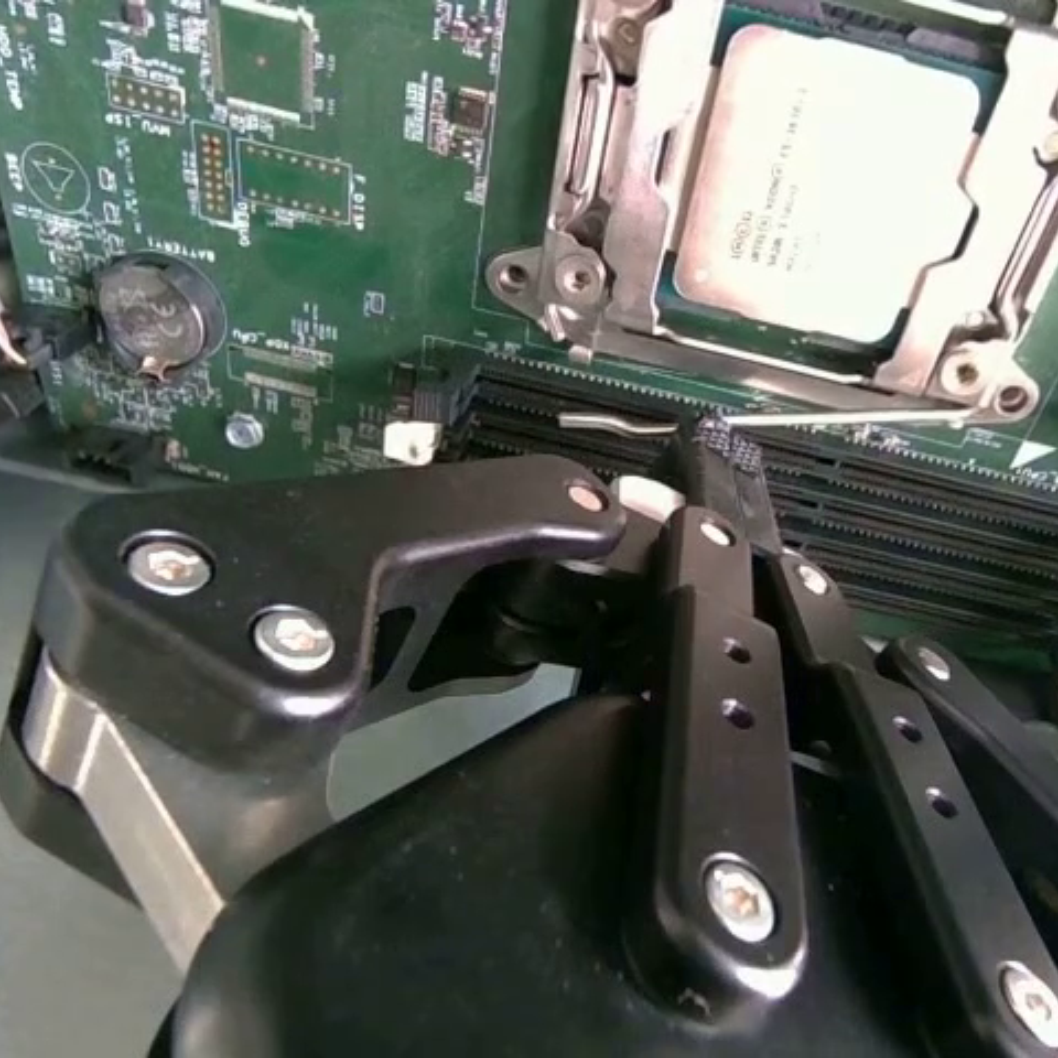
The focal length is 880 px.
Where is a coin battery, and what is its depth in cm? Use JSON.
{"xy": [148, 316], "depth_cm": 16.3}
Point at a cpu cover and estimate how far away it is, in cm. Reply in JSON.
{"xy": [602, 179], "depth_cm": 14.1}
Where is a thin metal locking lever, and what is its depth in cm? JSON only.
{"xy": [594, 422], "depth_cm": 16.8}
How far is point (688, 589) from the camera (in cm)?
10.3
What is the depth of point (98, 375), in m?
0.180
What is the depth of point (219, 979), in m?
0.053
